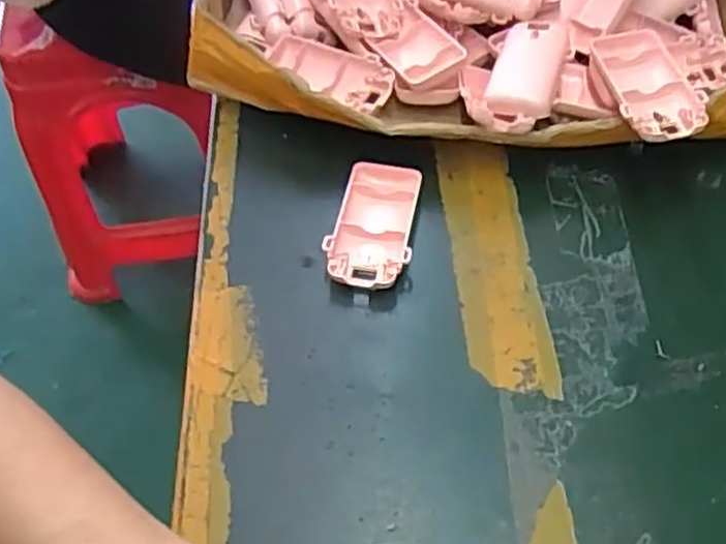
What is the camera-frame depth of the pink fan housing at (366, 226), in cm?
47.2
